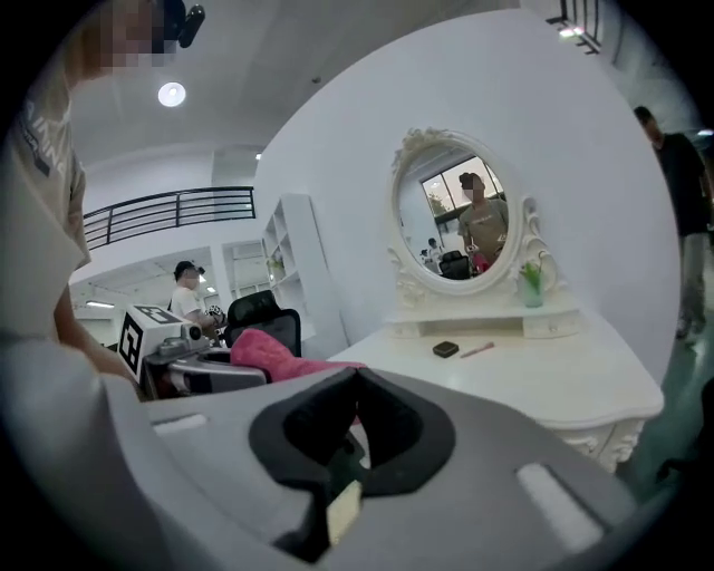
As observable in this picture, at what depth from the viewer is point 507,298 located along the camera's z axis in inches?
19.52

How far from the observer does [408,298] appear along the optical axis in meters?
0.814

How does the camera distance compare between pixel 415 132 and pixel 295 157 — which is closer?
pixel 415 132

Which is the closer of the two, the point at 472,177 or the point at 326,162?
the point at 472,177

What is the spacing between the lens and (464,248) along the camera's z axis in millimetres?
627

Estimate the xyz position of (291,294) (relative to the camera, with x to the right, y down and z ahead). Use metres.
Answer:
(-0.688, 0.109, 1.674)

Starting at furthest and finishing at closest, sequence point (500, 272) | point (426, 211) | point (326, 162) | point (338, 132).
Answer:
point (326, 162), point (338, 132), point (426, 211), point (500, 272)

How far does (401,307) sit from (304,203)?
1.201m

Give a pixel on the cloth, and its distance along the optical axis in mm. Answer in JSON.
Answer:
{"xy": [275, 346], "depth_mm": 166}

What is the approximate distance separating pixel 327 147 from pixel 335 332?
1473 mm

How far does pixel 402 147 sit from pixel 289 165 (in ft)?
4.995

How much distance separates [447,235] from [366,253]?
0.488m

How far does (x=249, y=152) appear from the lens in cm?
316.9

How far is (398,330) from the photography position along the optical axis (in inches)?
29.60

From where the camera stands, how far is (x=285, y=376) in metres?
0.142

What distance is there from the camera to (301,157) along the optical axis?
135.6cm

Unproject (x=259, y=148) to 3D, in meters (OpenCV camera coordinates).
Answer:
(-2.516, -3.464, 3.227)

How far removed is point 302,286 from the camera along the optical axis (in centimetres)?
126.8
